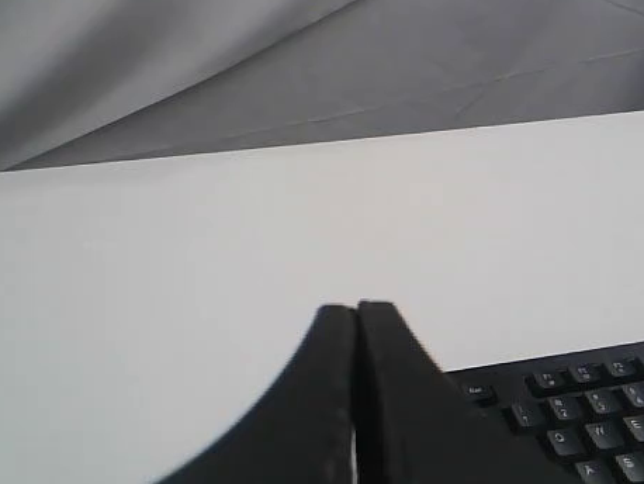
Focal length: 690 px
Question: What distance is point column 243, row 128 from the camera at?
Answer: I'd say 37.8 in.

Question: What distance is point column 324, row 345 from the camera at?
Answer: I'd say 4.1 in.

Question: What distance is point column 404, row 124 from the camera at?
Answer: I'd say 39.2 in.

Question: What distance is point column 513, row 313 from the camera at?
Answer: I'd say 16.9 in.

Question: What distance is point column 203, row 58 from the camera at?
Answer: I'd say 34.7 in.

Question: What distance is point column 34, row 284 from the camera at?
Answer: I'd say 19.2 in.

